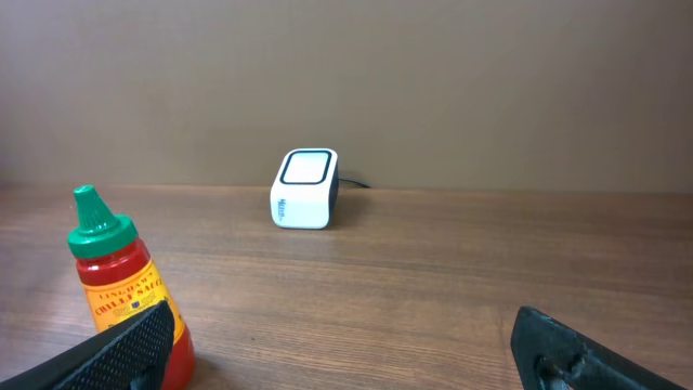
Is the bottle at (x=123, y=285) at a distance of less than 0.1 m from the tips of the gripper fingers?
No
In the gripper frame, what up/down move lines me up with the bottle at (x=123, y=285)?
0.086 m down
